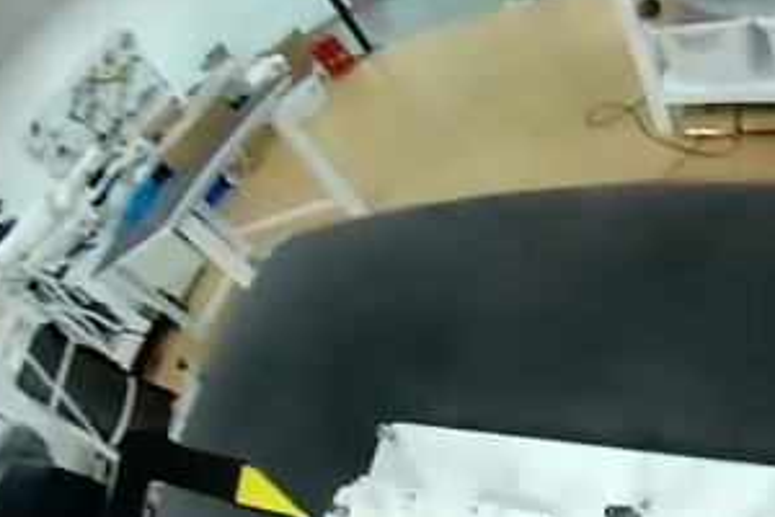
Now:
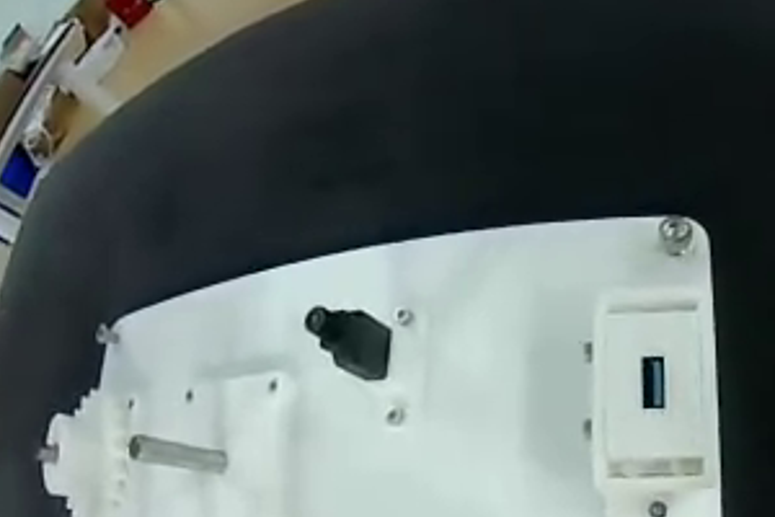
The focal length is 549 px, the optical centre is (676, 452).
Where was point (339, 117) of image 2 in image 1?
[592, 330]
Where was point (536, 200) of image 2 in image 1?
[732, 443]
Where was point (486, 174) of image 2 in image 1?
[701, 415]
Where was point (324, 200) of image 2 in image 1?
[583, 398]
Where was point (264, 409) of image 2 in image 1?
out of view
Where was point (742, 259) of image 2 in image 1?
out of view
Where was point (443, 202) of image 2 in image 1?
[671, 429]
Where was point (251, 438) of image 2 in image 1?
out of view
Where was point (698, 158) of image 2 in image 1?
out of view
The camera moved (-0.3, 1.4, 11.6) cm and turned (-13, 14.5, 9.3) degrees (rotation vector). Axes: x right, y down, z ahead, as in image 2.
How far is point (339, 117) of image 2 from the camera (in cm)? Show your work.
Match in image 1: (592, 330)
Lens distortion: too large to triangulate
Depth ~ 17.0 cm
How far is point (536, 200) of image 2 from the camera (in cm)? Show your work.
Match in image 1: (732, 443)
Lens distortion: too large to triangulate
Depth ~ 16.1 cm
